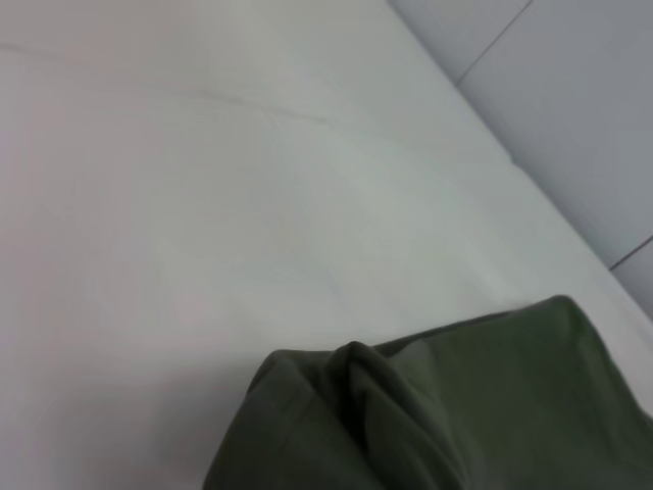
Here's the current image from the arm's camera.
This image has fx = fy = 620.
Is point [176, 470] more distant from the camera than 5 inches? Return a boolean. True
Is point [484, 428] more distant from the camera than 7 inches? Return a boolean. True
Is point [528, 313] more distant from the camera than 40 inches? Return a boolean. False
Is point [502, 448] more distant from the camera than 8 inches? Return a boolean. True
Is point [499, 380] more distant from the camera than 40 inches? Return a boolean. False
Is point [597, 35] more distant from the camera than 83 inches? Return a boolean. False
